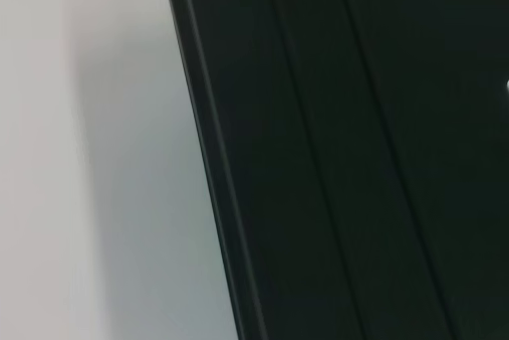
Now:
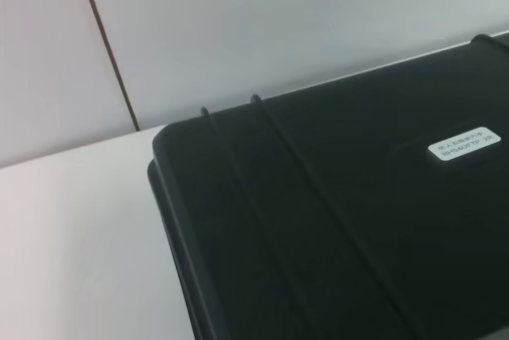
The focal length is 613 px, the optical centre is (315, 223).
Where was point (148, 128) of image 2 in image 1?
out of view
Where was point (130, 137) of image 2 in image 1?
out of view
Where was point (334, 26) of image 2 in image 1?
out of view
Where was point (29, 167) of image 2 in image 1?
out of view
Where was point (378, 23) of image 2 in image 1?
out of view
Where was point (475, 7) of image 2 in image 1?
out of view
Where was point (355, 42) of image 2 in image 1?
out of view
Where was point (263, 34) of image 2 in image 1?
out of view
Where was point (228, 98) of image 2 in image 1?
out of view
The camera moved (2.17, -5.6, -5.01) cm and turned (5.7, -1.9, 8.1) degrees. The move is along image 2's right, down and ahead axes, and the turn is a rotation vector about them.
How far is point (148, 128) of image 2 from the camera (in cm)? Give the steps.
Match in image 1: out of view, so can't triangulate
Depth by eye: about 43.5 cm
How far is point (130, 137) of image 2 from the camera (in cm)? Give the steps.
Match in image 1: out of view, so can't triangulate
Depth by eye: about 42.7 cm
